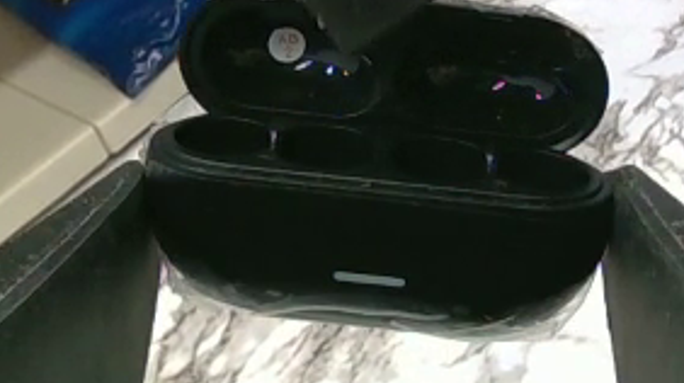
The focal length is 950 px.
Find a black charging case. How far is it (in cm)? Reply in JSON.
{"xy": [396, 183], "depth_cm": 12.9}
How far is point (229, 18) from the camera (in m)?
0.143
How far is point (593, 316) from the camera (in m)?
0.412
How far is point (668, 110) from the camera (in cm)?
50.7
